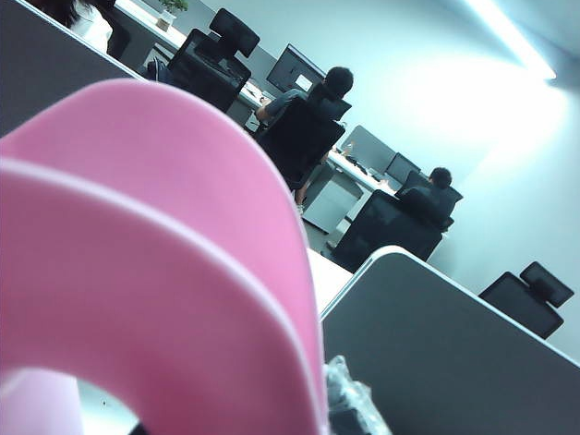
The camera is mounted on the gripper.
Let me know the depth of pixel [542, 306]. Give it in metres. Around 2.369 metres.
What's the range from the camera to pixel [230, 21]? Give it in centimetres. Looks like 257.7 centimetres.
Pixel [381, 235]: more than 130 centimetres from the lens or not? Yep.
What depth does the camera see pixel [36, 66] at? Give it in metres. 0.423 metres from the camera.
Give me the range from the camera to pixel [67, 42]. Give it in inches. 16.4 inches from the camera.
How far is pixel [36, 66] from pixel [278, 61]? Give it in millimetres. Just about 3294 millimetres.
